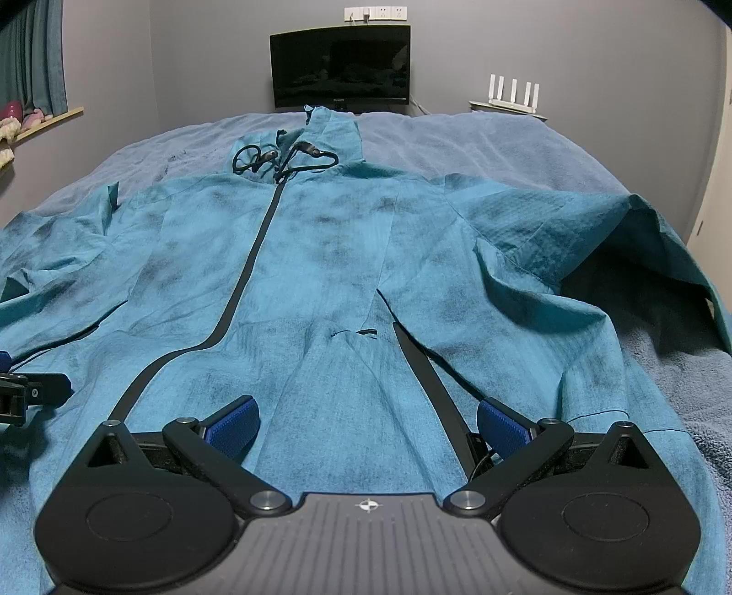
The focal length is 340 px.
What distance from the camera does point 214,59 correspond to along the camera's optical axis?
1559 millimetres

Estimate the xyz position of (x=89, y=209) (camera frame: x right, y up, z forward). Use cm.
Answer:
(-50.0, 20.1, 43.7)

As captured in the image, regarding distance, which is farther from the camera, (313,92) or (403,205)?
(313,92)

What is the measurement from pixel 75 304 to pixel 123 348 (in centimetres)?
17.5

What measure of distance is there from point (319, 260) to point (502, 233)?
209 mm

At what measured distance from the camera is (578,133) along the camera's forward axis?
4.808 feet

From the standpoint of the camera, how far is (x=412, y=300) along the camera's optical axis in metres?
0.321

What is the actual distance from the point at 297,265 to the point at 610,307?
0.354 metres

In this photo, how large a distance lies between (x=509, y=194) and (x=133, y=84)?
2.560m

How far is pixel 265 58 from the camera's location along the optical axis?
1.552 m

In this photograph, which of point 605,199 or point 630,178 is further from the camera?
point 630,178

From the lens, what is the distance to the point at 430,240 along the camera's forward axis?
0.393m

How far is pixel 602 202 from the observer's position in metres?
0.248

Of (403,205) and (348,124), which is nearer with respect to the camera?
(403,205)

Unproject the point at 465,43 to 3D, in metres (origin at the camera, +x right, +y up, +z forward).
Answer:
(0.522, 1.494, 1.329)

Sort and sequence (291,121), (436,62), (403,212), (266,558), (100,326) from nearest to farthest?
(266,558)
(100,326)
(403,212)
(291,121)
(436,62)

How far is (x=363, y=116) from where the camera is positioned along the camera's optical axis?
3.099 feet

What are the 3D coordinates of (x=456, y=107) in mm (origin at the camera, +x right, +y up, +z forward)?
(484, 1182, 1580)

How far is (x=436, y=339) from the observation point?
27.5 centimetres

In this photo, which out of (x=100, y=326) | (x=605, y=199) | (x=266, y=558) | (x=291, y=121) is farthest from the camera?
(x=291, y=121)

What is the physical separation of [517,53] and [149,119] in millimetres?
2408

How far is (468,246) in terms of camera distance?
0.367 meters

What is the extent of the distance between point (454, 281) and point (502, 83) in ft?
5.872
